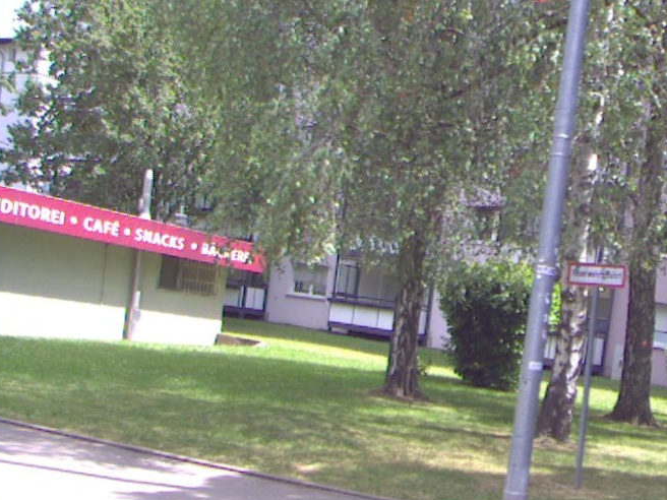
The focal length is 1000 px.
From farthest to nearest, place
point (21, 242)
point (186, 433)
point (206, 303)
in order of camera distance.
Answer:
point (206, 303), point (21, 242), point (186, 433)

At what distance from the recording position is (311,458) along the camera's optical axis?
970 cm

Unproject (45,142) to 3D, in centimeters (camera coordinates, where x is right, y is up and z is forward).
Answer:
(-948, 332, 3652)

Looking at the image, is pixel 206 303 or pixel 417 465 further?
pixel 206 303

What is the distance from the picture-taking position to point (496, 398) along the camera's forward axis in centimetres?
1968

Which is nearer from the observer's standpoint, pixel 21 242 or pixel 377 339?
pixel 21 242

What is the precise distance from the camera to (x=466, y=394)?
19.6 m

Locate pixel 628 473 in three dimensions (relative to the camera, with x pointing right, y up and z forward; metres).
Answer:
(3.28, -2.36, 10.65)

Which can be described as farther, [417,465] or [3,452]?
[417,465]

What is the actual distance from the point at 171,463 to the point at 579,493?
3.65m

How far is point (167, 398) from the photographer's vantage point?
13.3m

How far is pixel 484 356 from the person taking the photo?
870 inches

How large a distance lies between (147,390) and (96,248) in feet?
44.2

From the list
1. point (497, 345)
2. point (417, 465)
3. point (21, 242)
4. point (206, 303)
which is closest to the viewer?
point (417, 465)

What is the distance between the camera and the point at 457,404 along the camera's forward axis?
17.2 metres

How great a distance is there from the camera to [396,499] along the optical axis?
7983mm

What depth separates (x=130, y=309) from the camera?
91.3ft

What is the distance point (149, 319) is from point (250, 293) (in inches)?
569

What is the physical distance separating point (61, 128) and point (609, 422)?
2801 centimetres

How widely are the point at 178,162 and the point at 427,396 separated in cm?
2034

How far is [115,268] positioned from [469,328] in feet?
33.2

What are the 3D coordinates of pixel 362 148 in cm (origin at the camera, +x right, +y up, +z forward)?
(32, 95, 1031)

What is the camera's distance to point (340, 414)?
44.0ft
